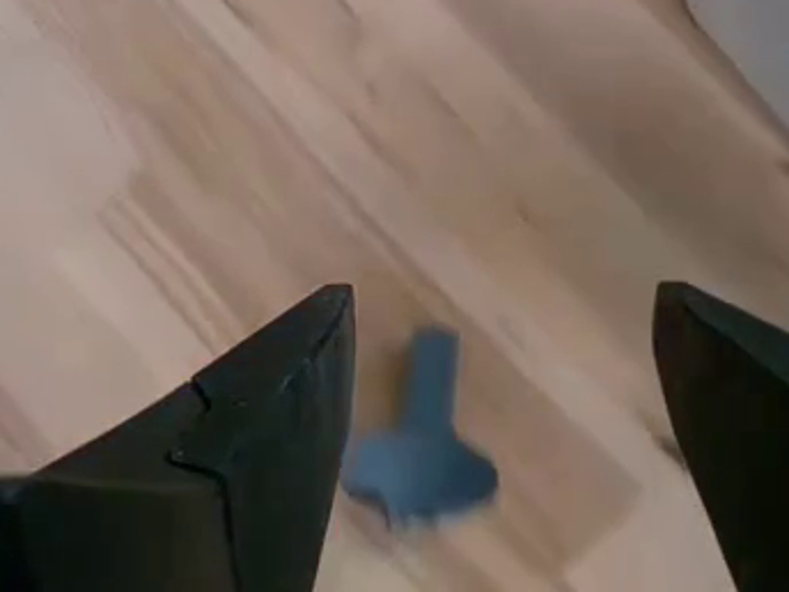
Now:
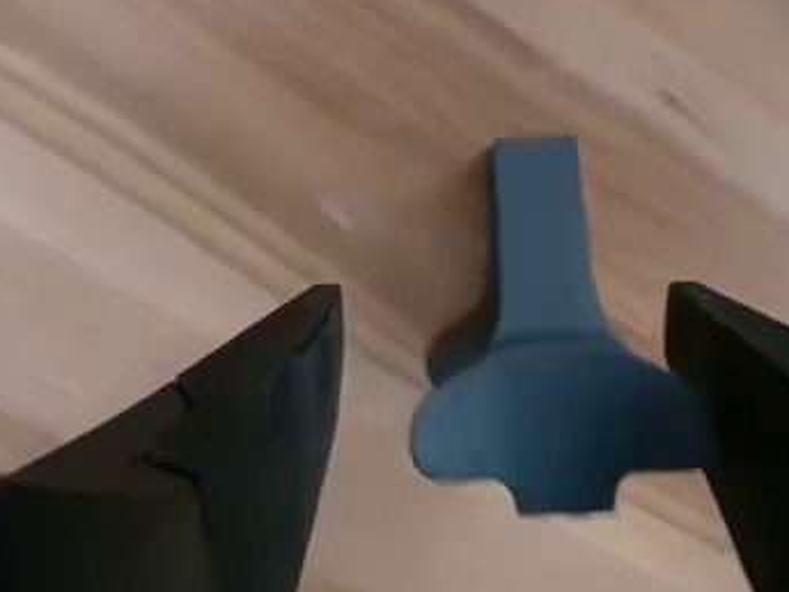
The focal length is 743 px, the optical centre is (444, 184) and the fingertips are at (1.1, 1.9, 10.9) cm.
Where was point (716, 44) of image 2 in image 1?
[534, 298]
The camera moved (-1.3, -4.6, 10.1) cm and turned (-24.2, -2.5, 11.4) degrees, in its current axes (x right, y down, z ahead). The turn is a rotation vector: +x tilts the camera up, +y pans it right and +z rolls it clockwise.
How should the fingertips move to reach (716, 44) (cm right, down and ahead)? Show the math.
In image 1: (534, 298)
Lens distortion: small
Corrected for the turn = (534, 298) rotated by (24.2, 2.5, -11.4) degrees = (560, -45)
Parallax in x = 560 - 716 = -156 px
Pixels from centre = 560 - 444 = 116 px
Depth = (focal length * move right - pixels from centre * move ahead) / parallax = (743 * (-1.3) - 116 * 10.1) / (-156) = (-965.9 - 1171.6) / (-156) = -2137.5 / (-156) = 13.7 cm
Right of the camera = (x - centre x) * depth / focal length = (716 - 444) * 13.7 / 743 = 5.0 cm
Down from the camera = (y - centre y) * depth / focal length = (44 - 184) * 13.7 / 743 = -2.6 cm
From the fingertips = (right, down, depth) - fingertips = (5.0, -2.6, 13.7) - (1.1, 1.9, 10.9) = (3.9, -4.5, 2.8) cm
Between the fingers? no
